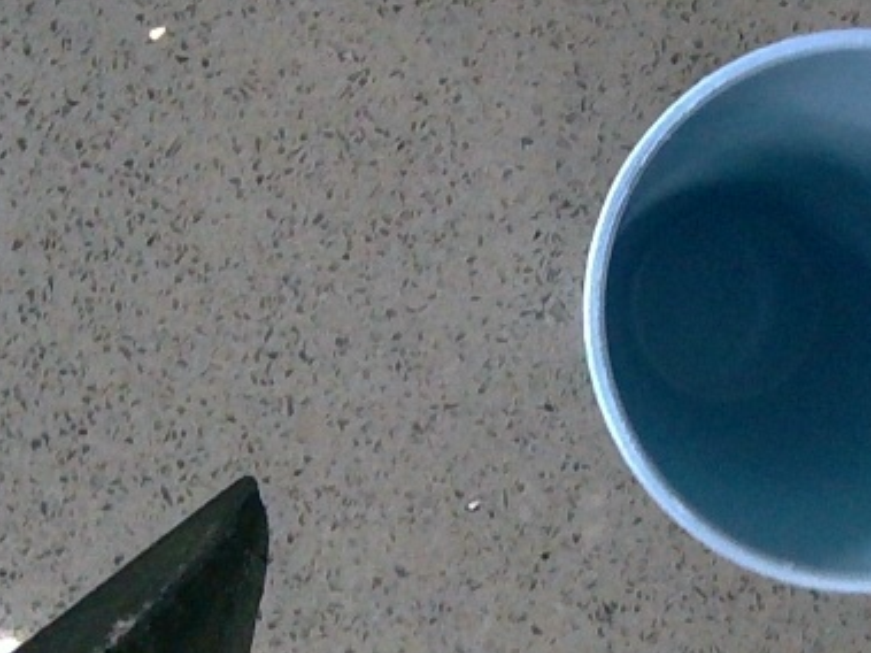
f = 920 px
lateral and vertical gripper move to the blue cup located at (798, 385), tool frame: right by 5 cm, then down by 6 cm
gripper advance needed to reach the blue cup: 11 cm
